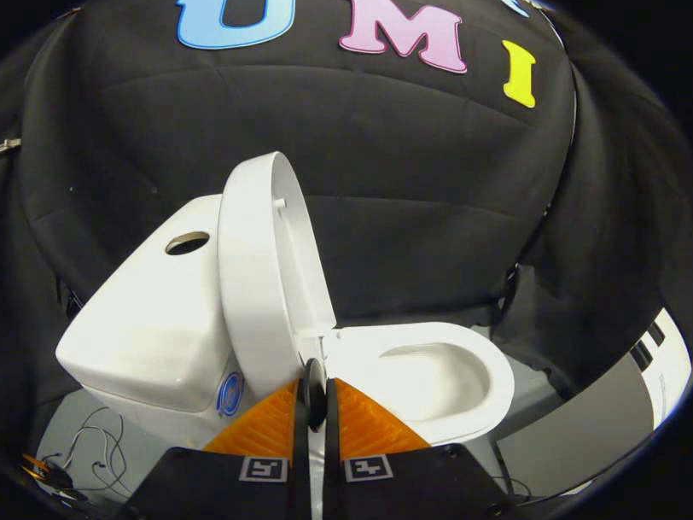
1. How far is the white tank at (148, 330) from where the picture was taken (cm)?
Somewhere near 14.4 cm.
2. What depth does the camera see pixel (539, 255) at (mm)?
Estimated at 986 mm.
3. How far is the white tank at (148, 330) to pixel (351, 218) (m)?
I'd say 0.649 m.
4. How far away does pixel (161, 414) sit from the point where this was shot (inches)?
Pixel (161, 414) sits about 5.2 in away.
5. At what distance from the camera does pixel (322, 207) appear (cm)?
71.1 cm.
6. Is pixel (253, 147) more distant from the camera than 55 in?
no
